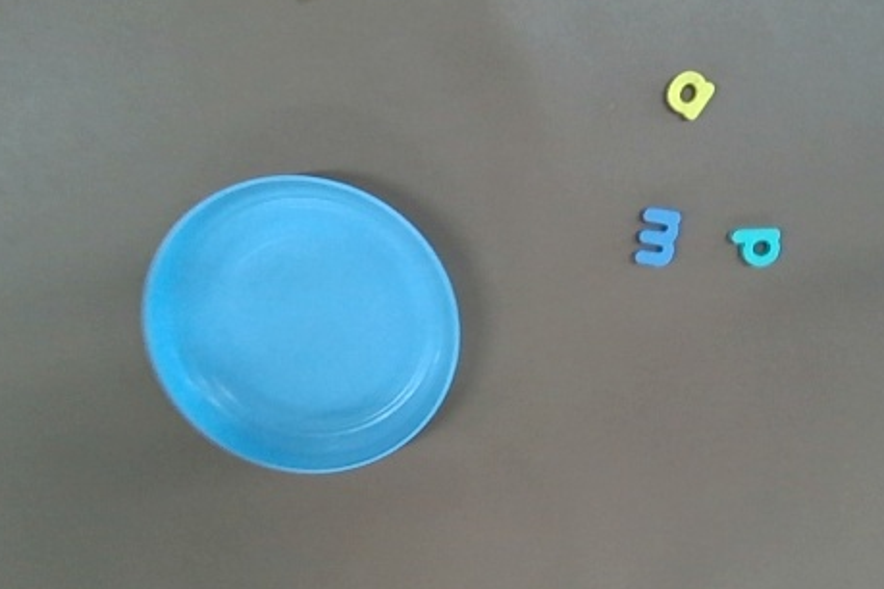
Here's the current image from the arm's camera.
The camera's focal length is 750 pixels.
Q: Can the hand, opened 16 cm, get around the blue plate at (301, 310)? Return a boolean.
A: False
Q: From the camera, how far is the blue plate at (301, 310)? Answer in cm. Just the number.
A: 48.7
